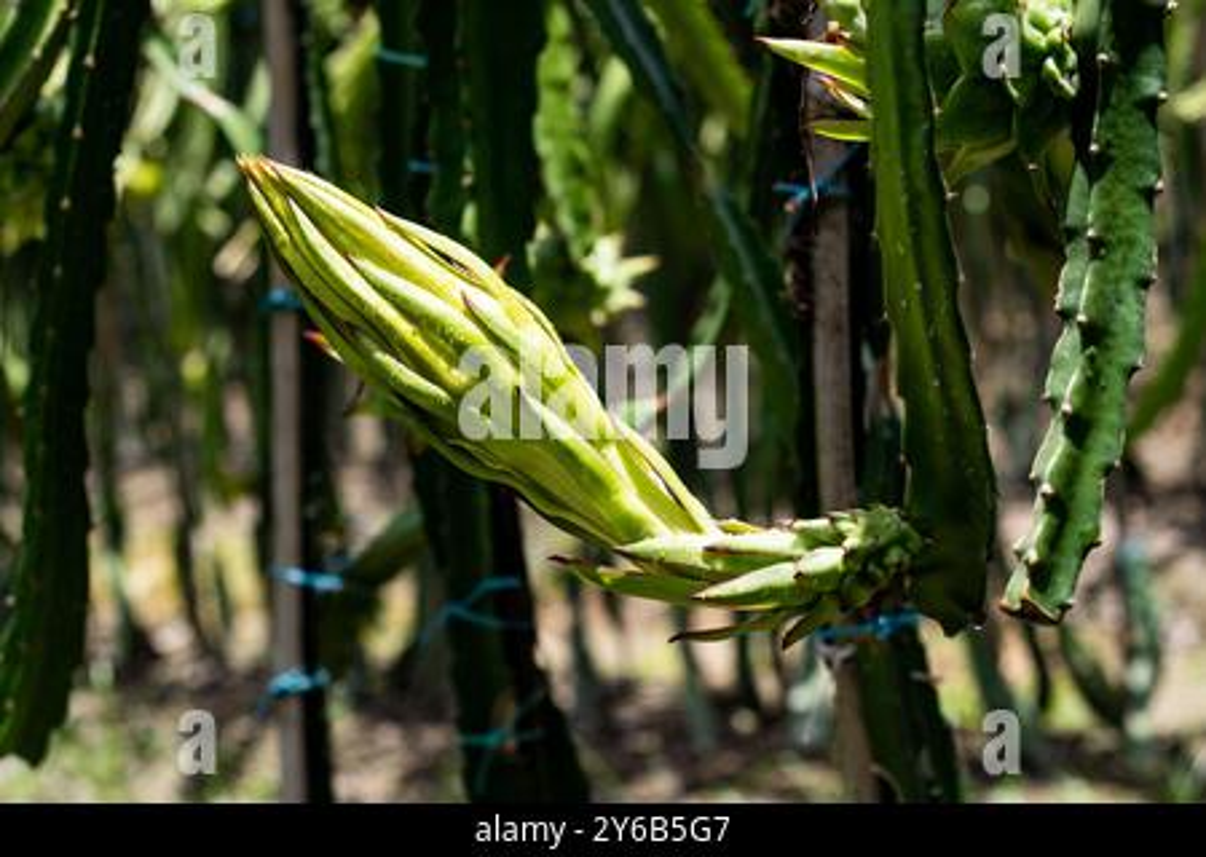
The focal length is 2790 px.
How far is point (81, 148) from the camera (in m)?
1.695
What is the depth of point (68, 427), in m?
1.712
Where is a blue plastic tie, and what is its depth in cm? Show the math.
Pixel: (473, 611)
Edges: (419, 638), (521, 587)
Span in pixels = √((521 − 419)² + (638 − 587)²) = 114 px
Physical span ≈ 7.5 cm
Distance = focal length × physical span ÷ span in pixels = 2790 × 7.5 ÷ 114 = 183.6 cm
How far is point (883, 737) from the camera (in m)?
1.645
